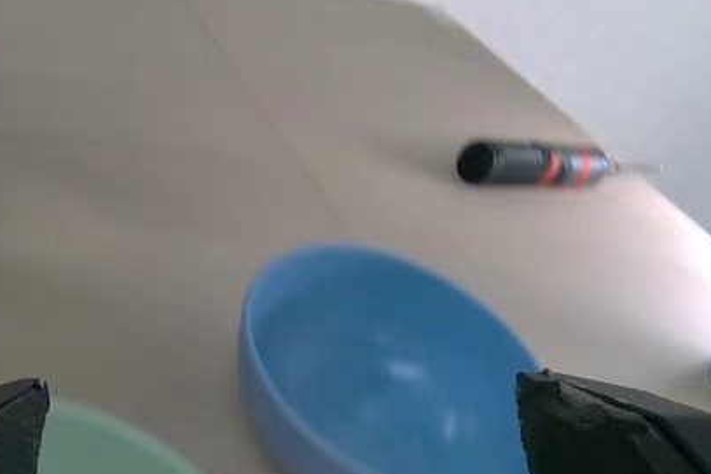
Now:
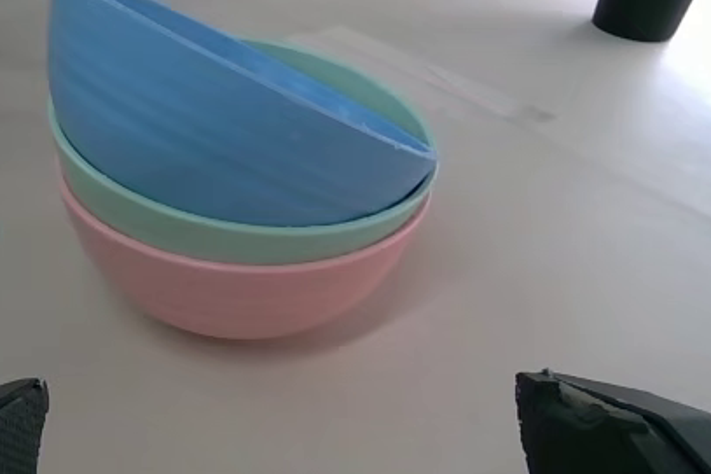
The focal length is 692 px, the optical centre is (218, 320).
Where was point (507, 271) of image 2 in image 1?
out of view
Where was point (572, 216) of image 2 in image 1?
out of view
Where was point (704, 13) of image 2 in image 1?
out of view
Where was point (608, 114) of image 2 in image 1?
out of view
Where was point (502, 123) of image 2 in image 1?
out of view
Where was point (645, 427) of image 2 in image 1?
on the gripper
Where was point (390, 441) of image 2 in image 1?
out of view
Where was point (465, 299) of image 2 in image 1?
out of view
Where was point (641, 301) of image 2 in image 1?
out of view
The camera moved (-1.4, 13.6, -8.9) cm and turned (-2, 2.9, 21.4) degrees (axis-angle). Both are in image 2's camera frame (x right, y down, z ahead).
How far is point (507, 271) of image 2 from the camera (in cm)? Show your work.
Match in image 1: out of view, so can't triangulate
Depth ≈ 29.5 cm
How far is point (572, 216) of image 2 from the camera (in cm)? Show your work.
Match in image 1: out of view, so can't triangulate
Depth ≈ 33.1 cm
